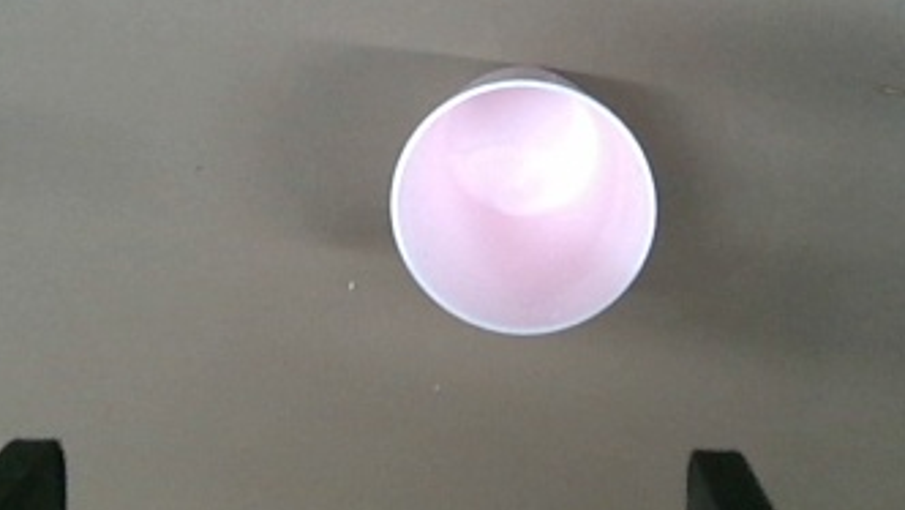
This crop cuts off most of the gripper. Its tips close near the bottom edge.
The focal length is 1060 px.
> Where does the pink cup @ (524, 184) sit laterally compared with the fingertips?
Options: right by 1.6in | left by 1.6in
right by 1.6in
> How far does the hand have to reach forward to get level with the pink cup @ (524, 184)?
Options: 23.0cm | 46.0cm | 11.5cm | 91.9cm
23.0cm
